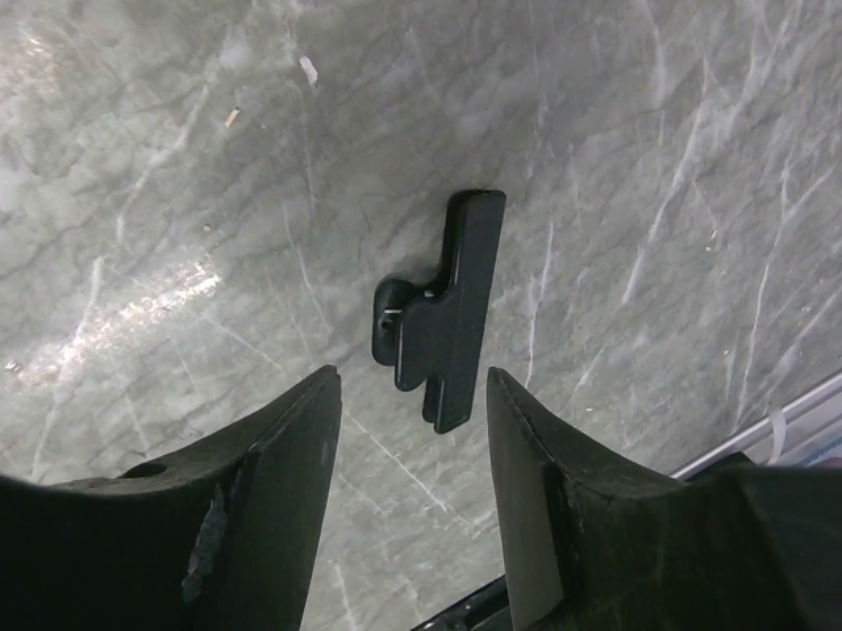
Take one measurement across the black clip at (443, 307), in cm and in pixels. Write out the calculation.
Physical span: about 4.2 cm
Opposite edges: (374, 296), (485, 314)
Span in pixels = sqrt((485 - 374)^2 + (314 - 296)^2) = 112 px
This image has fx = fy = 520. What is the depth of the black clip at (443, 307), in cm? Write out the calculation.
Depth = focal length * physical span / span in pixels = 520 * 4.2 / 112 = 19.5 cm
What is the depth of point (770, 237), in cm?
23.2
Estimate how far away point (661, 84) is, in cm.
17.9
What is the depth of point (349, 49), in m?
0.14
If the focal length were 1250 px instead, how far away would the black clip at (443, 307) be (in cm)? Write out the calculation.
Depth = focal length * physical span / span in pixels = 1250 * 4.2 / 112 = 46.9 cm
